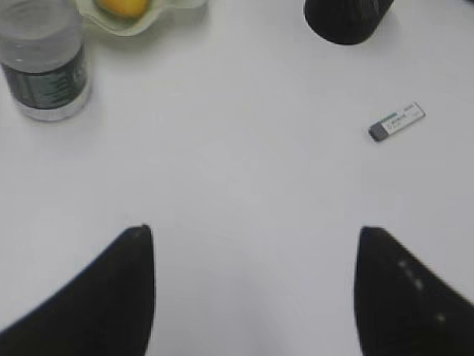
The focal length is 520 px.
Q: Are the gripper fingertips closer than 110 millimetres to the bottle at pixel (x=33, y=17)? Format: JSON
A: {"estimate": false}
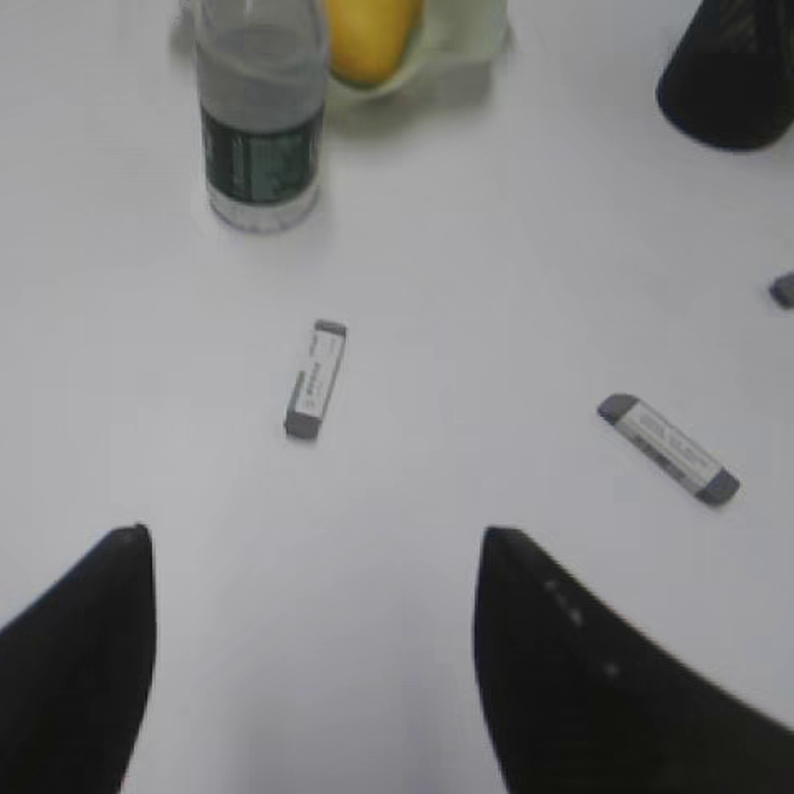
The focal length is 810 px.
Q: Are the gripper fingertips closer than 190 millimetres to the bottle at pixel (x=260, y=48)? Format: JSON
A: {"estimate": false}
